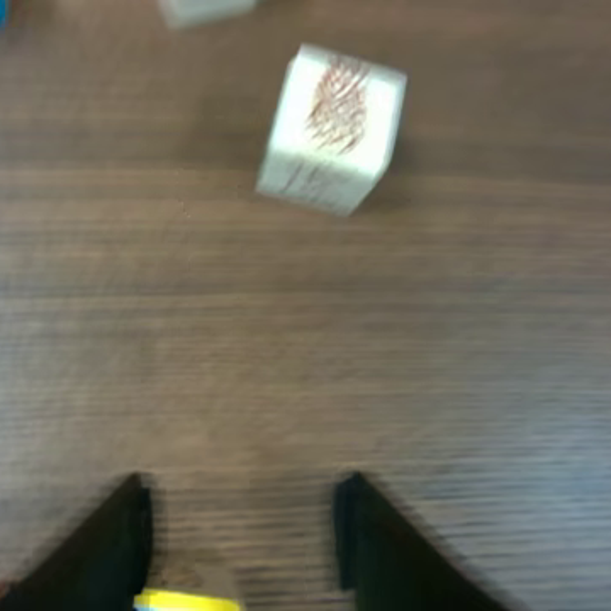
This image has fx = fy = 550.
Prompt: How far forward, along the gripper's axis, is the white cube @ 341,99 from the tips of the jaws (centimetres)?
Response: The forward offset of the white cube @ 341,99 from the gripper's fingertips along the approach axis is 8.3 cm.

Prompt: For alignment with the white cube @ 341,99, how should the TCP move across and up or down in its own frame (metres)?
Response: To center the white cube @ 341,99 on the tool axis, the gripper moves 0.025 m right and 0.058 m up.

